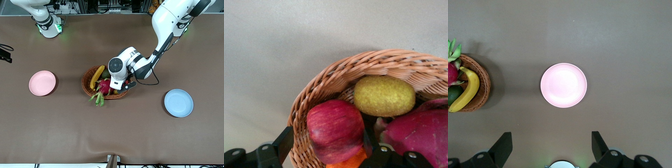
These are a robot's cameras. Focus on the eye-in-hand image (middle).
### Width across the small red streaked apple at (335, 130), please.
Somewhere near 0.060 metres.

